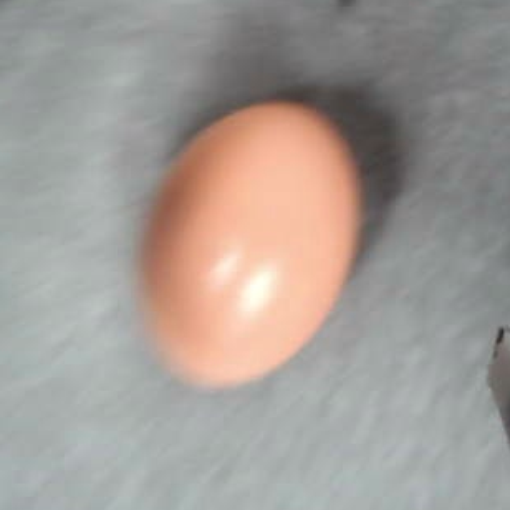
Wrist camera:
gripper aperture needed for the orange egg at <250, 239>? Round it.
about 0.04 metres
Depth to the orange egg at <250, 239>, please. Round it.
about 0.14 metres
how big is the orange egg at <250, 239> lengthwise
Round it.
about 0.06 metres
